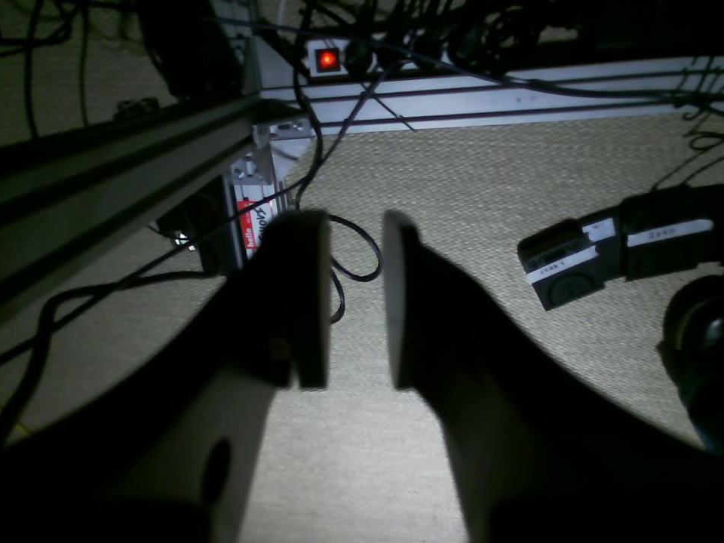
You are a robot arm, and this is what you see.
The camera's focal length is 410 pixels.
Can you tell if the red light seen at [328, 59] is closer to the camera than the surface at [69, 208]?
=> No
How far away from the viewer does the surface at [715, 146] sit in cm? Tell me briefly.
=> The camera is 57.1 centimeters from the surface at [715, 146].
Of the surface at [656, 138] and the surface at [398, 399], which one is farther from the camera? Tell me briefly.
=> The farther one is the surface at [398, 399].
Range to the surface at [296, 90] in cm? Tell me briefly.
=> The depth is 53.5 centimeters.
